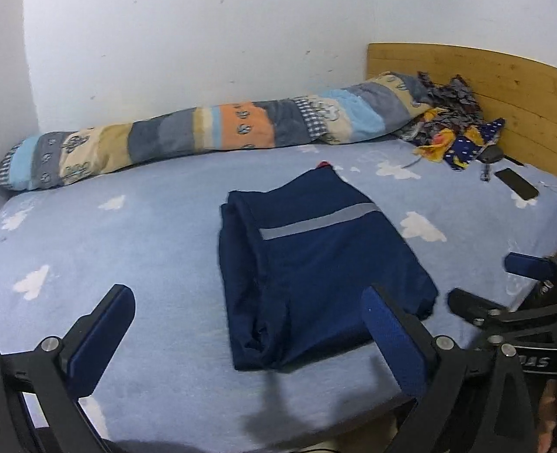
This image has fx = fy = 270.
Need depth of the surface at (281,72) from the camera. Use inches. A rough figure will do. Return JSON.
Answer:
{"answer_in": 47}
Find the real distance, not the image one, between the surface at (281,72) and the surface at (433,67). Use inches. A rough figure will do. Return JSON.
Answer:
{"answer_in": 30}
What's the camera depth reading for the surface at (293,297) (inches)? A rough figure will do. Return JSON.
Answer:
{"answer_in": 11}
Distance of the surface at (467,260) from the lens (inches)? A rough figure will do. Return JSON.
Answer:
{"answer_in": 14}
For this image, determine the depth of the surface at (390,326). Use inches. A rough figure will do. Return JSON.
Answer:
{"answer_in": 3}
